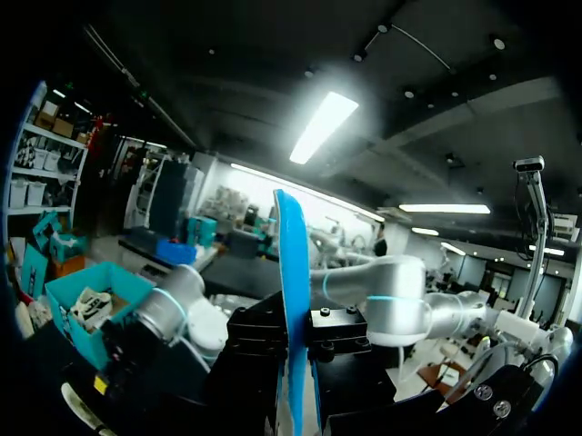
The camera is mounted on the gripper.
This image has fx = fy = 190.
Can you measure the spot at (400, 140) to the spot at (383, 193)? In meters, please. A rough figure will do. 3.84 m
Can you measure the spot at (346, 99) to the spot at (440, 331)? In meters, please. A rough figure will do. 1.77 m
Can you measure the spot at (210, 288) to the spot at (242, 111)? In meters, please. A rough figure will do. 4.27 m
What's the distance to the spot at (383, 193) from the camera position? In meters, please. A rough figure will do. 6.04 m
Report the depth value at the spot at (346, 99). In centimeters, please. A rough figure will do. 141 cm
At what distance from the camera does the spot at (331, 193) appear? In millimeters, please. 6347 mm
